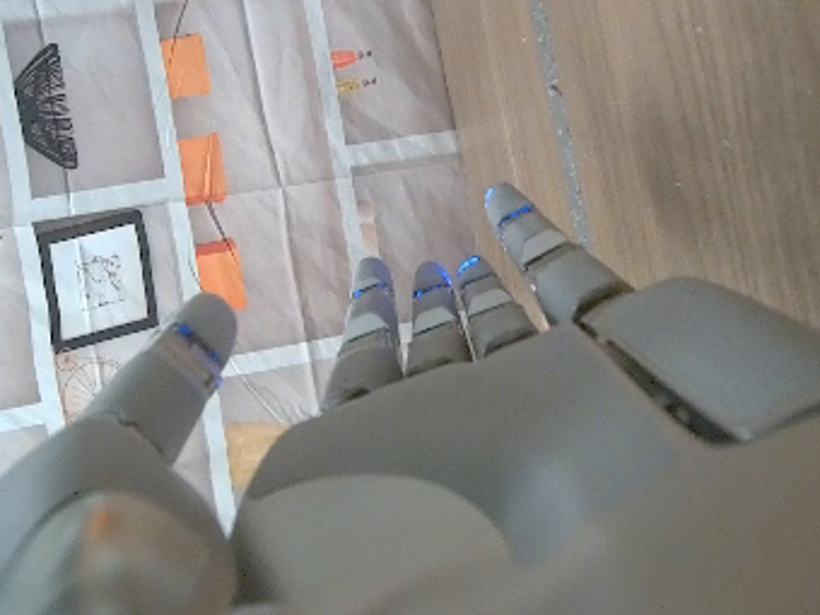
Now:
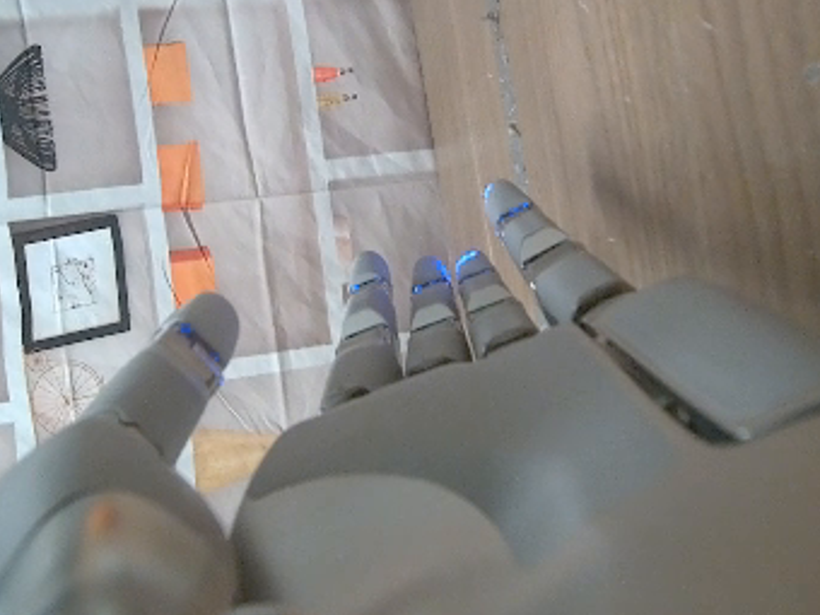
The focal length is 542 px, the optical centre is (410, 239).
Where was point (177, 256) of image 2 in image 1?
[202, 250]
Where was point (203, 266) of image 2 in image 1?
[229, 258]
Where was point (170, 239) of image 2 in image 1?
[194, 233]
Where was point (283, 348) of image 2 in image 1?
[312, 338]
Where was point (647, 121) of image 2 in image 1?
[725, 49]
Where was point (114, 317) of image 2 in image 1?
[142, 313]
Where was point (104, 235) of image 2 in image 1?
[129, 231]
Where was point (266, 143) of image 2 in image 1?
[287, 131]
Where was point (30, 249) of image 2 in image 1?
[55, 249]
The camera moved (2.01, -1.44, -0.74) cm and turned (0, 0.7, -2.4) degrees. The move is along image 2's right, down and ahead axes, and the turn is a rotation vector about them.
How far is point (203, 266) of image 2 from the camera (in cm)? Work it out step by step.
Same point in image 1: (229, 258)
Lens distortion: small
With the camera's turn undone = (229, 258) rotated by (0, -0.7, 2.4) degrees = (221, 250)
Disparity in x = 221 - 203 = 18 px
Pixels from centre = 221 - 410 = -189 px
Depth = (focal length * move right - pixels from centre * move ahead) / disparity = (542 * 2.01 - (-189) * (-0.74)) / 18 = (1089.42 - 139.86) / 18 = 949.56 / 18 = 52.8 cm
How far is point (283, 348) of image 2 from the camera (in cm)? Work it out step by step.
Same point in image 1: (312, 338)
Lens distortion: small, but non-square pixels can throw off triangulation
Depth ≈ 52.5 cm
